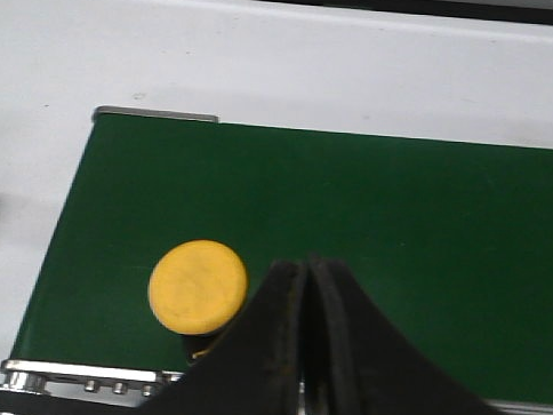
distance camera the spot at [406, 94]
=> 43.6 cm
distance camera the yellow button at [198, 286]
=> 23.7 cm
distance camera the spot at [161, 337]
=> 29.0 cm
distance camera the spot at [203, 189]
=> 32.6 cm
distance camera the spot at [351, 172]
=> 32.8 cm
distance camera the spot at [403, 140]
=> 33.6 cm
